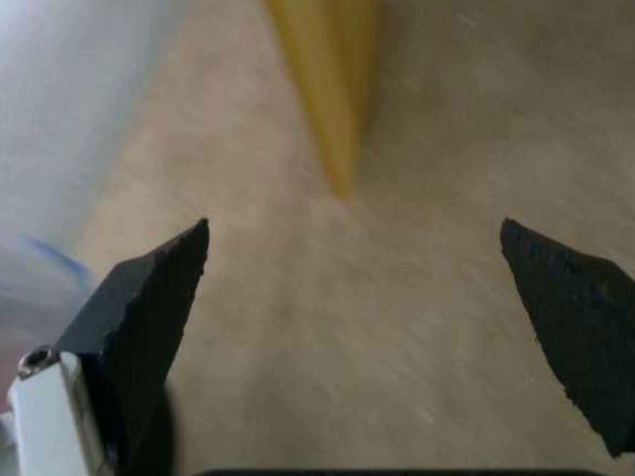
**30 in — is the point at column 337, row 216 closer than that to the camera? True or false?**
true

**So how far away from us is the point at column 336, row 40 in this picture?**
about 18.6 in

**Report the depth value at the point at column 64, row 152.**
about 32.3 in

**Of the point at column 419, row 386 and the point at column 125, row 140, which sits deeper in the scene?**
the point at column 125, row 140

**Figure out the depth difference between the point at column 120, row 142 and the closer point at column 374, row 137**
about 9.0 in

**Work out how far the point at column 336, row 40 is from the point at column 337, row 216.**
about 6.9 in

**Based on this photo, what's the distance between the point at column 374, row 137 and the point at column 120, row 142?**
about 21.6 in

